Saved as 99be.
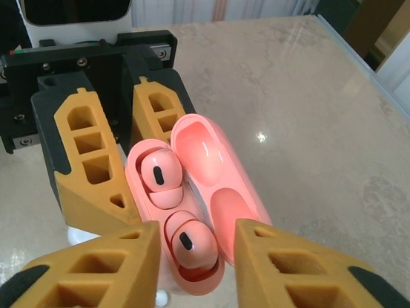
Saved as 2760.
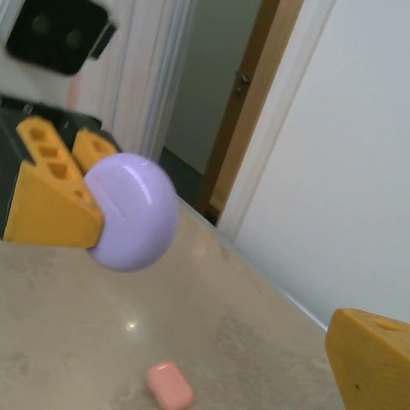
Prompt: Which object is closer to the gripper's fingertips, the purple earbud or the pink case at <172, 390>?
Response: the purple earbud

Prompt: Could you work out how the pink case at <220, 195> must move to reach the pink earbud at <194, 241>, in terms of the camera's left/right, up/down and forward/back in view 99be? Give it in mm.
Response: 10 mm to the left, 13 mm down, 8 mm back

